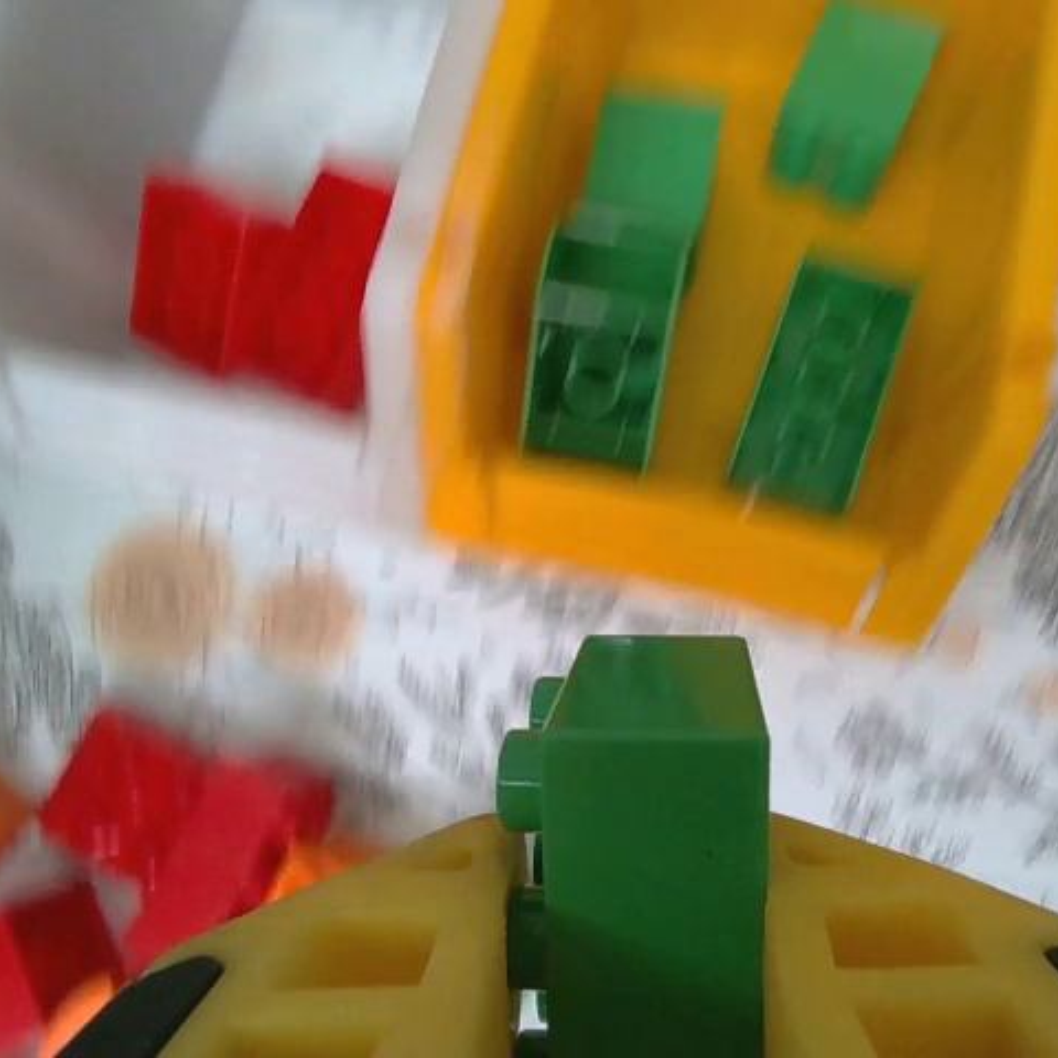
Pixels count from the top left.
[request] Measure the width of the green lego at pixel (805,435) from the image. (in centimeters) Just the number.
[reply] 3.1
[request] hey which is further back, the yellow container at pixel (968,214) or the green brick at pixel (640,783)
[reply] yellow container
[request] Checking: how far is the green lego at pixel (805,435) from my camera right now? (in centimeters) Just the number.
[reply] 21.7
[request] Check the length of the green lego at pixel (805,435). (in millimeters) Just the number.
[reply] 59
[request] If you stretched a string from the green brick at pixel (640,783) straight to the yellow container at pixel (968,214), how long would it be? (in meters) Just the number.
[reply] 0.187
